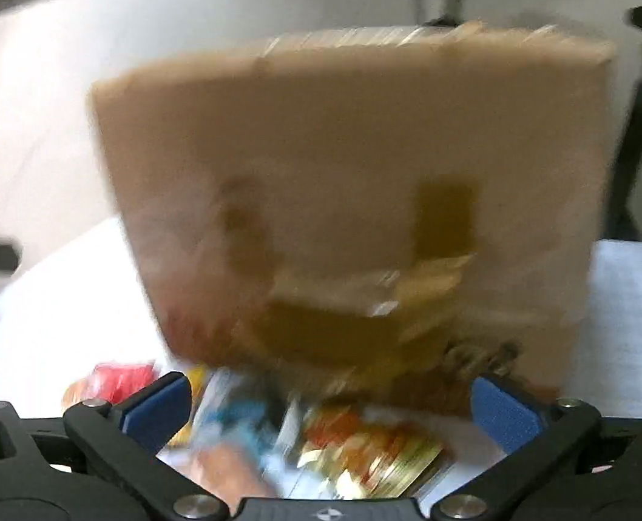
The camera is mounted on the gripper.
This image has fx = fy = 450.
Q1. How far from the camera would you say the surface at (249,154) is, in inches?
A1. 8.8 in

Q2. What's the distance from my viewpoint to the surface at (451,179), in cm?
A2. 19.1 cm

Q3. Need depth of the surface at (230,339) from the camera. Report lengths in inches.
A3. 11.9 in

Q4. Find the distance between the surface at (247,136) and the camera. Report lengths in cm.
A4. 21.8 cm

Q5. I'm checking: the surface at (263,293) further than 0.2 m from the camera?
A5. yes

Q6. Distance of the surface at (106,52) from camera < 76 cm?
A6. no

